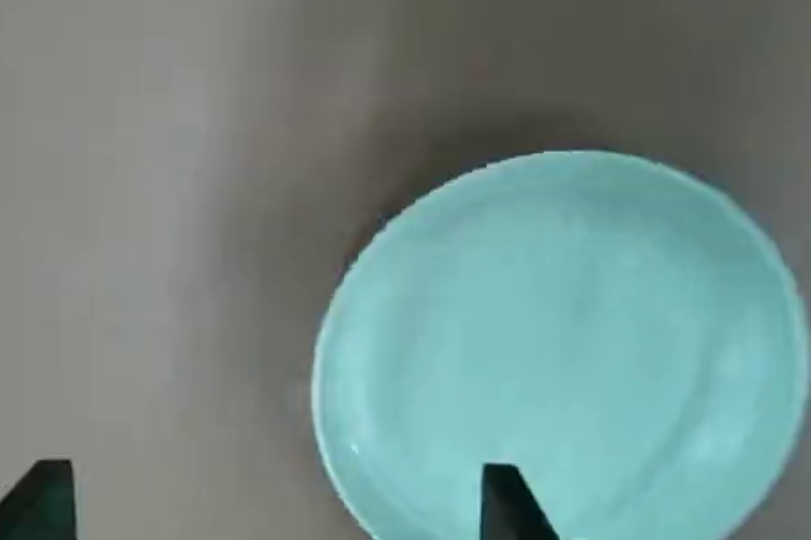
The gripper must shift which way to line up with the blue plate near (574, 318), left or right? Right.
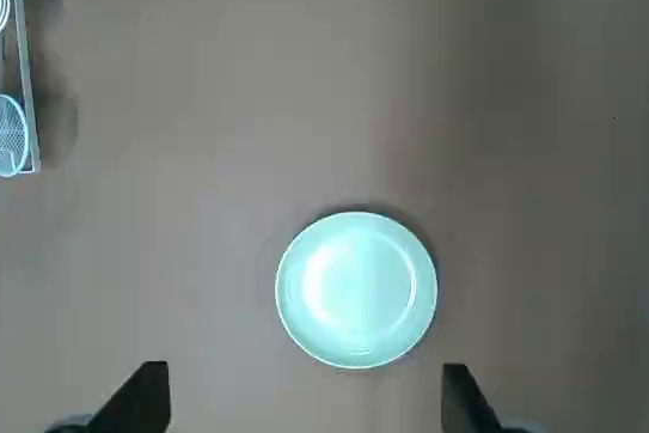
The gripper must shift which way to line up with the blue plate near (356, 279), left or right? Right.
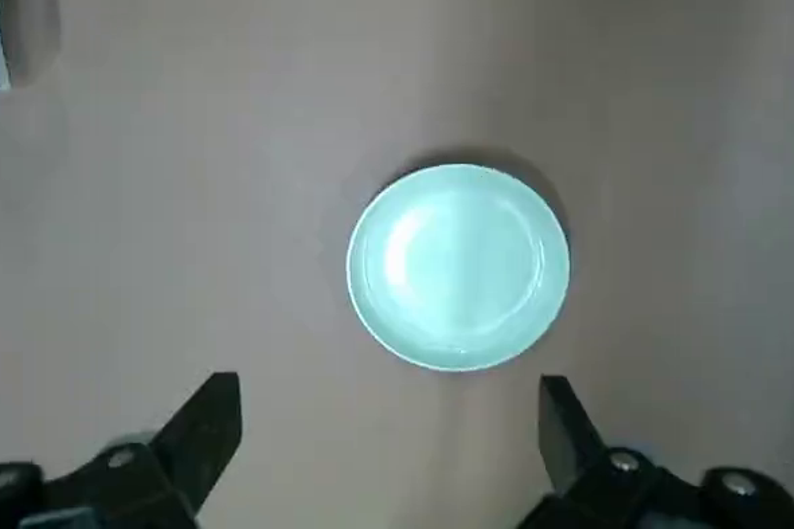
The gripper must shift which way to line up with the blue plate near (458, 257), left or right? Right.
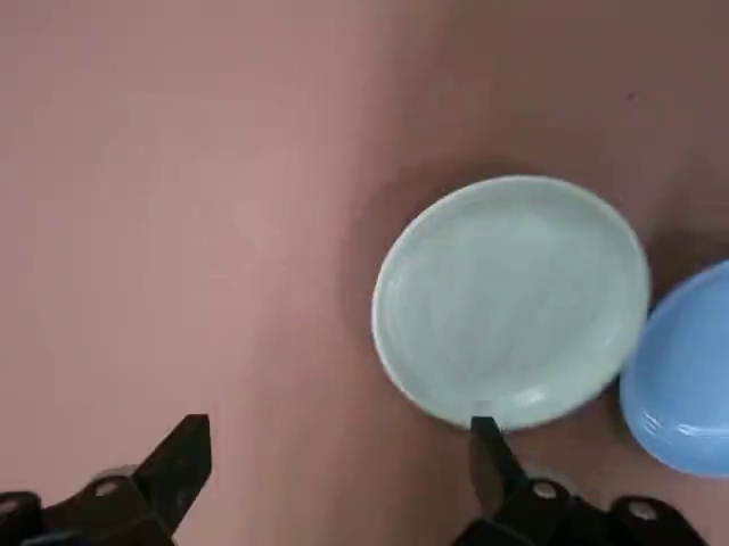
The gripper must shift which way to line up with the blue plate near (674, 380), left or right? Right.
